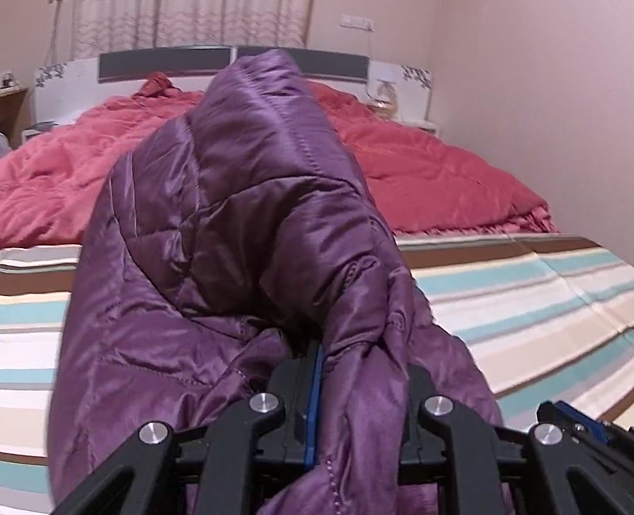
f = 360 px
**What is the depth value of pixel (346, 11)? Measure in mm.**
2120mm

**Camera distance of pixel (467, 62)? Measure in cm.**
197.5cm

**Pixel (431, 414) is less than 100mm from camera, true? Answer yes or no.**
Yes

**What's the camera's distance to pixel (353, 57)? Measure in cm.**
225.0cm

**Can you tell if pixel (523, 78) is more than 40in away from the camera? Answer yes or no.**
Yes

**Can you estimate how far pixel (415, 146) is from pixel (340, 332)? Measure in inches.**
45.8in

